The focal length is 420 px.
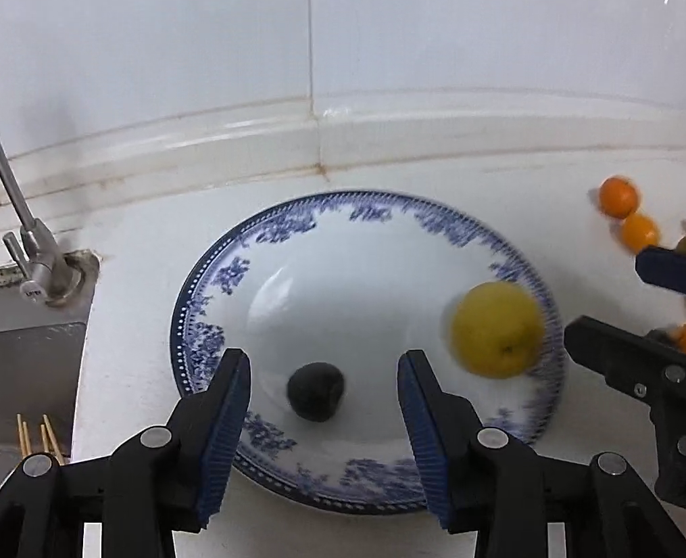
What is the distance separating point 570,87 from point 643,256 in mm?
305

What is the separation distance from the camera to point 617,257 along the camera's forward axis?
28.1 centimetres

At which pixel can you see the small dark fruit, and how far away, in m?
(315, 389), 0.181 m

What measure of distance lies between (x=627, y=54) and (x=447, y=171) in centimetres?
28.5

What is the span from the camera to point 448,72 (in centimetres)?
32.5

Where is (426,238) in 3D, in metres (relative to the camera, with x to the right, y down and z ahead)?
(0.056, -0.027, 0.277)

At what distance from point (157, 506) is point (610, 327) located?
13.9cm

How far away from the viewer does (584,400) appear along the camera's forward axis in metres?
0.196

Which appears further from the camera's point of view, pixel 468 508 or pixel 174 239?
pixel 174 239

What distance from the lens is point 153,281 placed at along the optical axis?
0.835ft

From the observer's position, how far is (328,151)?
0.338m

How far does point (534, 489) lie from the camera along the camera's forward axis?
6.5 cm

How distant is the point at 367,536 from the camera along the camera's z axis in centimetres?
15.2

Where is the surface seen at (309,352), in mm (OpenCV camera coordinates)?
(-17, 38, 215)

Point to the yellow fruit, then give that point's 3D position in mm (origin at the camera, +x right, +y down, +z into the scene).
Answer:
(497,339), at (71, 28, 182)

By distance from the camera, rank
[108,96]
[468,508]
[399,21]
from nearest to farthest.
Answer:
1. [468,508]
2. [108,96]
3. [399,21]

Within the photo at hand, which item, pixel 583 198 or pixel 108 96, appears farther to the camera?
pixel 583 198

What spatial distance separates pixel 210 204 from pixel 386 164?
15.7 cm

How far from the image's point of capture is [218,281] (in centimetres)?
24.0
